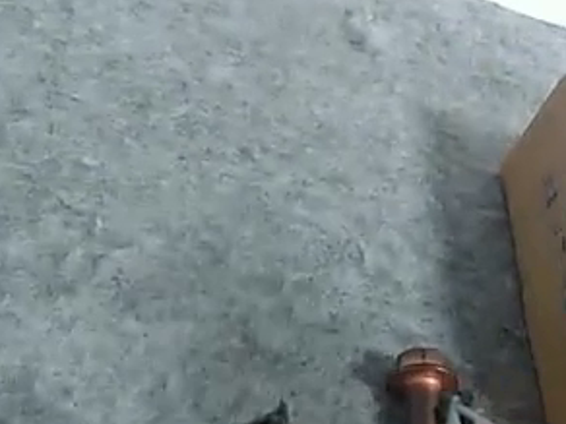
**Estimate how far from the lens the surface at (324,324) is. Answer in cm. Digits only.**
26.9

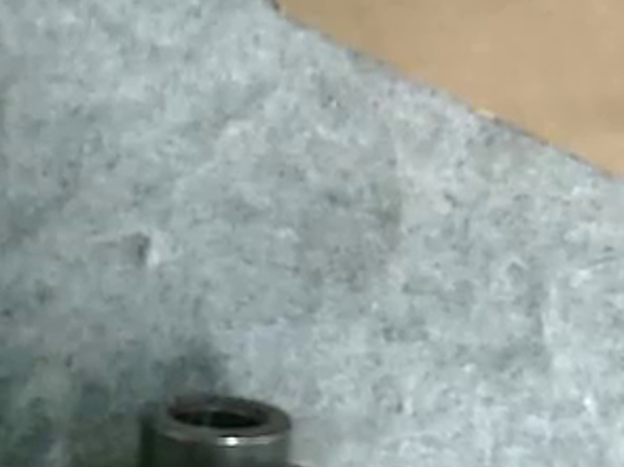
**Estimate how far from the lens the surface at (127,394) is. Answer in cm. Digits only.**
13.3

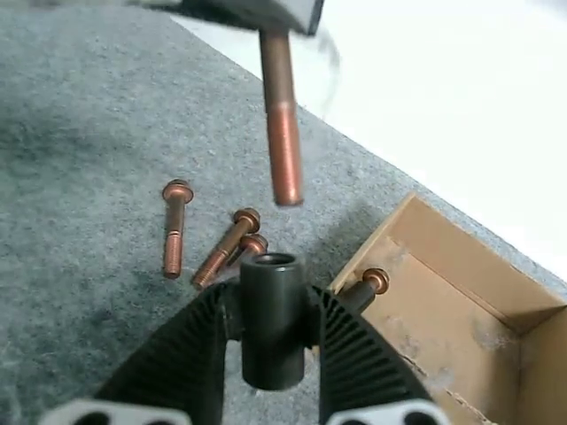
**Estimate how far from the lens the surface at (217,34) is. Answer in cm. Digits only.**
52.9

